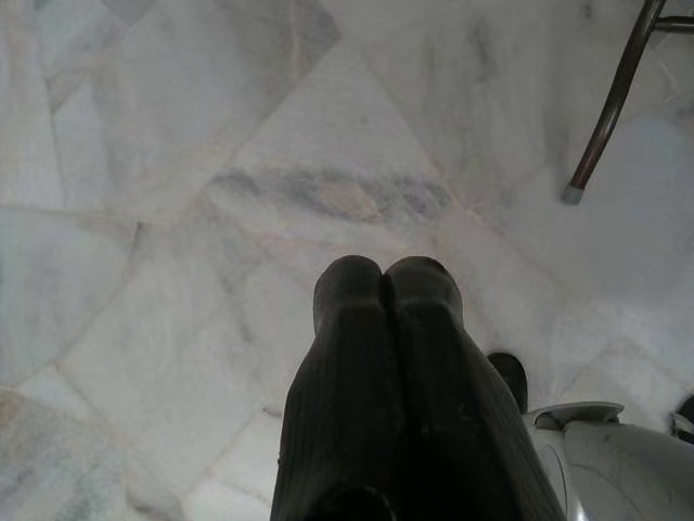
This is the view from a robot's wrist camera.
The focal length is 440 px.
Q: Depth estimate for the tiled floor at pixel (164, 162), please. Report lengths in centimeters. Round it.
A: 73 cm
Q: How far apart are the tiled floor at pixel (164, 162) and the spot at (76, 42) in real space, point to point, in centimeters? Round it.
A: 32 cm
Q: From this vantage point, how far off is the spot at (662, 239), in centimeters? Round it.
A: 61 cm
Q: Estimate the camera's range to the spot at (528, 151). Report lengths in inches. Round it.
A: 25 in
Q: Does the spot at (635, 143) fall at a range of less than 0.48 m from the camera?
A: no
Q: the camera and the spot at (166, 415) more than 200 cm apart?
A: no
